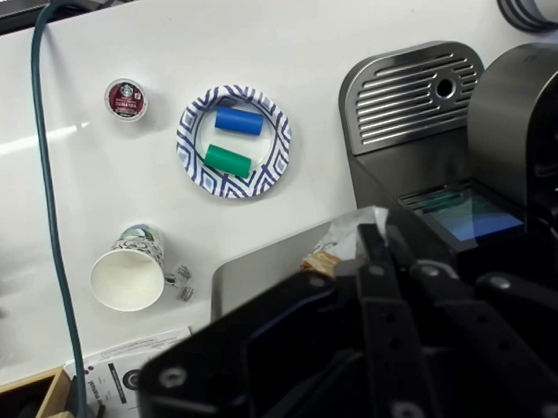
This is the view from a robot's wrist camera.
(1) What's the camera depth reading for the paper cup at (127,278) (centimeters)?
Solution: 59.4 cm
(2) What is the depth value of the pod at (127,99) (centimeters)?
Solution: 52.1 cm
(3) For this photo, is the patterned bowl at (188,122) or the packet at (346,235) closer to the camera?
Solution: the packet
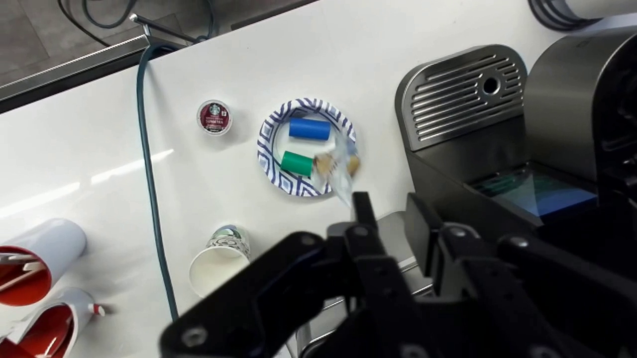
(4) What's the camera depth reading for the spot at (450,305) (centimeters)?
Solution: 9.4 cm
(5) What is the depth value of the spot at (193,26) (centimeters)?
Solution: 131.3 cm
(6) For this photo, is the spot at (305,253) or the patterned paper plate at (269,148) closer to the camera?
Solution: the spot at (305,253)
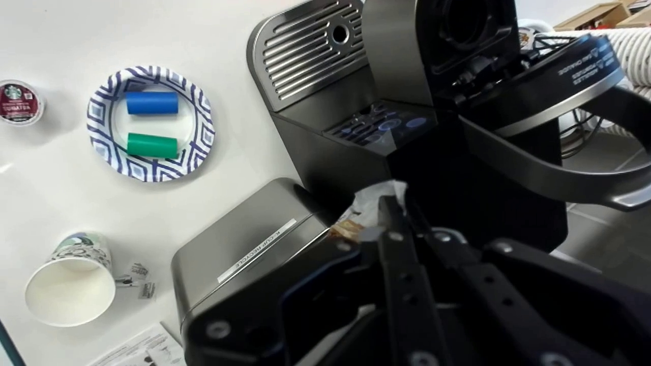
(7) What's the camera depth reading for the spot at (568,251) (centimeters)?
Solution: 58.3 cm
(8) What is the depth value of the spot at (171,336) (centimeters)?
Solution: 61.5 cm
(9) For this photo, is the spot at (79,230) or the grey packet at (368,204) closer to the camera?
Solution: the grey packet at (368,204)
